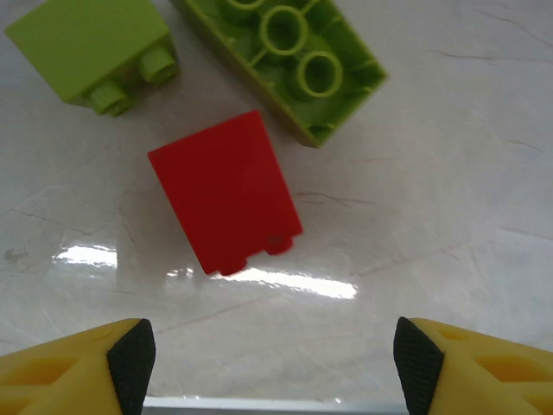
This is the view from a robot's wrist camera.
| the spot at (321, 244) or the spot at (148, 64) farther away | the spot at (321, 244) |
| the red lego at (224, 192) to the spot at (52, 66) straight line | 5.0 centimeters |
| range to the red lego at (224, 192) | 9.3 centimeters |
